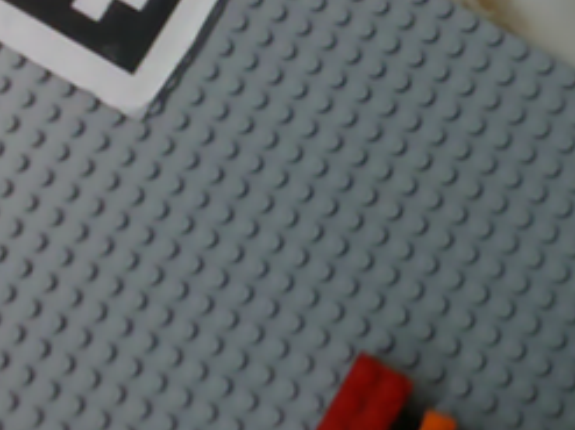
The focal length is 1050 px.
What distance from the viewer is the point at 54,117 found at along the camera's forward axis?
11.81 inches

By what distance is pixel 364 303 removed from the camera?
0.285 meters

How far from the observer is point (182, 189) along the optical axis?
0.295 m

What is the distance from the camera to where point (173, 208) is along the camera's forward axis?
295 millimetres

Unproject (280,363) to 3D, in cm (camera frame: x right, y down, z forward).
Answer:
(-0.2, 4.0, 28.9)

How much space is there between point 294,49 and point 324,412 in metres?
0.100

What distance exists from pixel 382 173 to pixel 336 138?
0.016 m

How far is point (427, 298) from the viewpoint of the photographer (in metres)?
0.284

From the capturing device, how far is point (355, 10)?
291 millimetres

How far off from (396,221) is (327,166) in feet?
0.081

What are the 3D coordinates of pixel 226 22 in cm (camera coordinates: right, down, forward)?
(-1.7, -5.4, 29.6)

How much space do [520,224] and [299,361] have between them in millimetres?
70

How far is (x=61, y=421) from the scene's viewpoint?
11.62 inches

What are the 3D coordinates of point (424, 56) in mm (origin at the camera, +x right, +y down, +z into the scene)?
(38, -44, 287)

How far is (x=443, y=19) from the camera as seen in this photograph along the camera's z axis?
287mm

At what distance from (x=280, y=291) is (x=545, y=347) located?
73 millimetres

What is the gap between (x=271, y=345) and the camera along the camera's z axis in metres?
0.288

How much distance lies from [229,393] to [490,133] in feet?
0.328
